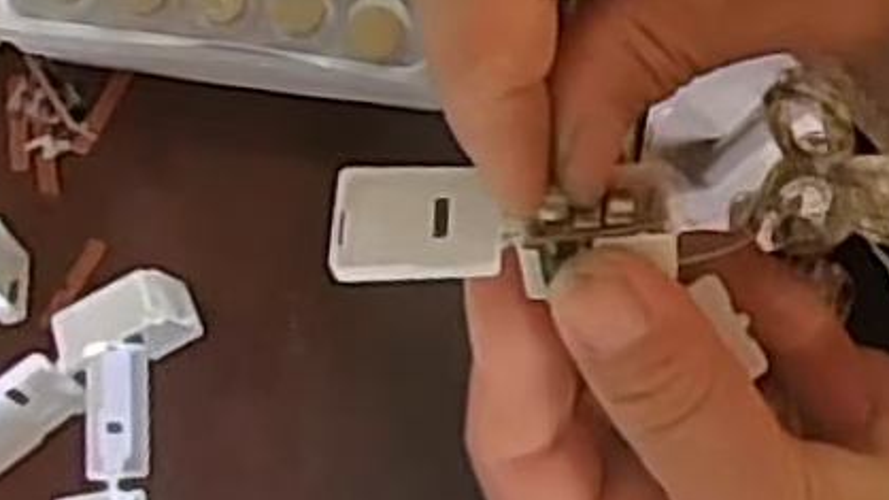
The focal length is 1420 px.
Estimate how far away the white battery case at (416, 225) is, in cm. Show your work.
Opposite edges: (329, 230), (504, 230)
Physical span ≈ 2.8 cm
Span in pixels = 504 - 329 = 175 px
Distance from the camera = focal length × physical span / span in pixels = 1420 × 2.8 / 175 = 22.7 cm
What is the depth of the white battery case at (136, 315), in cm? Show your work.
Opposite edges: (54, 346), (194, 300)
Physical span ≈ 3.0 cm
Span in pixels = √((194 - 54)² + (346 - 300)²) = 147 px
Distance from the camera = focal length × physical span / span in pixels = 1420 × 3.0 / 147 = 29.0 cm
